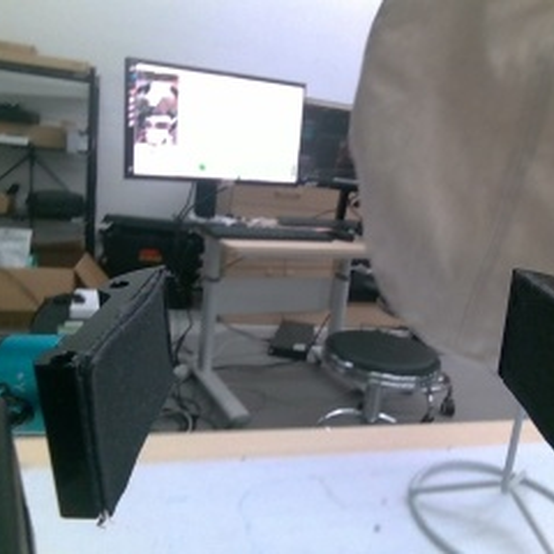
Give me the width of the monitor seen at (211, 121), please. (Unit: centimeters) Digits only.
34.0
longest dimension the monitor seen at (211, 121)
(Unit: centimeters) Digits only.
59.1
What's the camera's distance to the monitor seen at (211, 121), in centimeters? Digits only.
165.0
